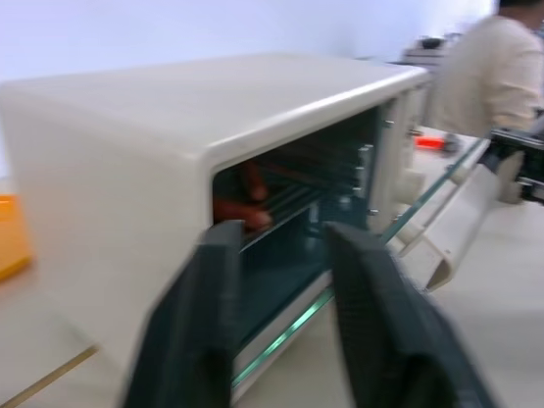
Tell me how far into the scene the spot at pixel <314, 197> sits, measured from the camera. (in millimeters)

368 millimeters

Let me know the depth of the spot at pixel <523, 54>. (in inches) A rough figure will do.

41 inches

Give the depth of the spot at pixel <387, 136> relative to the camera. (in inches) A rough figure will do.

13 inches

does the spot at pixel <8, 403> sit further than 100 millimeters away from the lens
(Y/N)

Y

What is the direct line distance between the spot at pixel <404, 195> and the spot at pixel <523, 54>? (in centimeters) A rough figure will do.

94 centimeters

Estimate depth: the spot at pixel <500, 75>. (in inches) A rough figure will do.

42 inches

